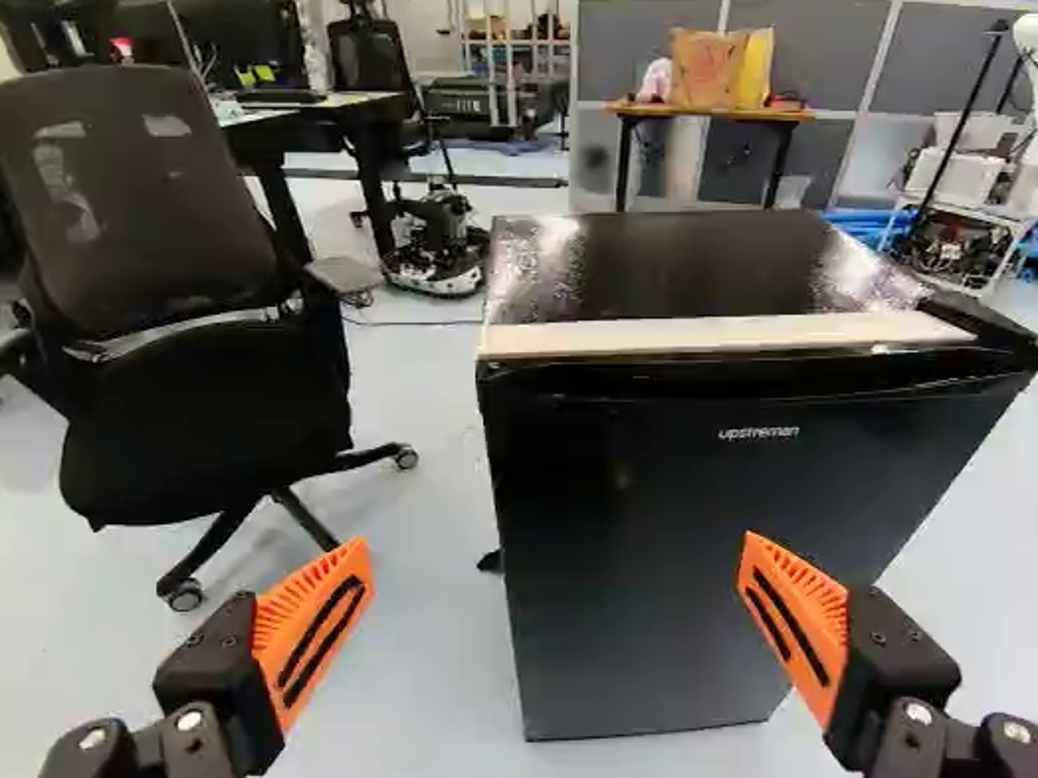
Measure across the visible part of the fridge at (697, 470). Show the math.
Physical size ≈ 44.8 cm
Edge pixels: (491, 480), (970, 458)
Apparent size = sqrt((970 - 491)^2 + (480 - 458)^2) = 480 px
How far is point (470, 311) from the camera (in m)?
2.15
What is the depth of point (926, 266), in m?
2.28
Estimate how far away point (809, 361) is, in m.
0.37
